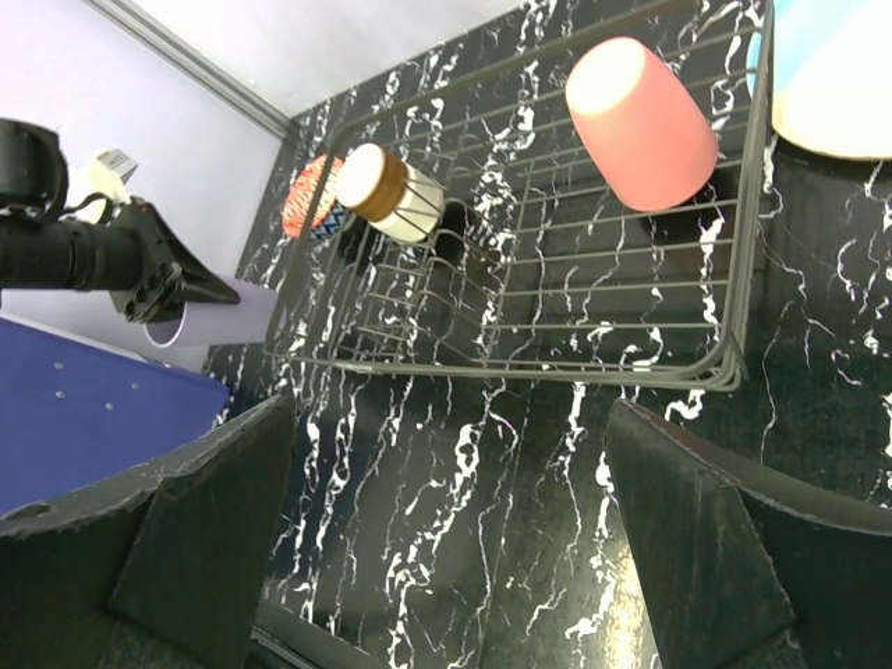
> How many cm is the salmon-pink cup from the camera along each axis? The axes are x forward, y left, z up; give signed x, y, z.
(33.8, -12.1, 12.9)
